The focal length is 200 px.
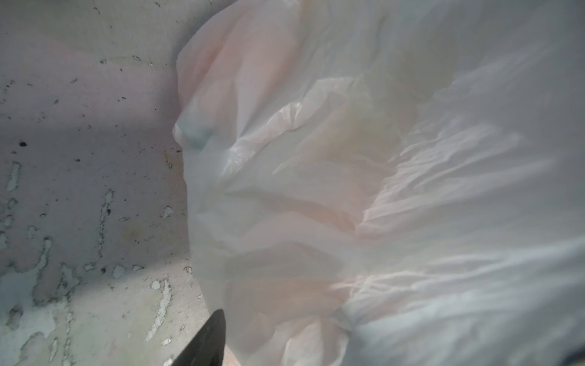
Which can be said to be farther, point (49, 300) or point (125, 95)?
point (125, 95)

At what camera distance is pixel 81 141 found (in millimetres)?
140

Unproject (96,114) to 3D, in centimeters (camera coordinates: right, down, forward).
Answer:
(-13.4, -5.4, 14.4)

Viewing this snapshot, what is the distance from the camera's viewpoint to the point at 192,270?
16.4 centimetres

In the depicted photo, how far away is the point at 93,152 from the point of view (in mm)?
142

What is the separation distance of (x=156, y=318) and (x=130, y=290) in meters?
0.028

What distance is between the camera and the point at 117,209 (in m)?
0.147

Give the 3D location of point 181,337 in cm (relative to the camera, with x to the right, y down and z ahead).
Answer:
(-8.2, 10.4, 16.1)

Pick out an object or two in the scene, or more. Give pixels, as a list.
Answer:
- film (411, 190)

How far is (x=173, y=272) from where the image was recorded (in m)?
0.161

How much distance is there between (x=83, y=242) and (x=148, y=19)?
16.4 cm

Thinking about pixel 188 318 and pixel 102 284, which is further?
pixel 188 318

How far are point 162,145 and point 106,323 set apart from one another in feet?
0.407

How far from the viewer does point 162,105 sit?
0.164 meters

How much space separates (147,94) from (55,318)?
15.4 cm

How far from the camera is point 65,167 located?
135 mm

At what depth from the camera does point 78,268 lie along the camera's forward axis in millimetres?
136
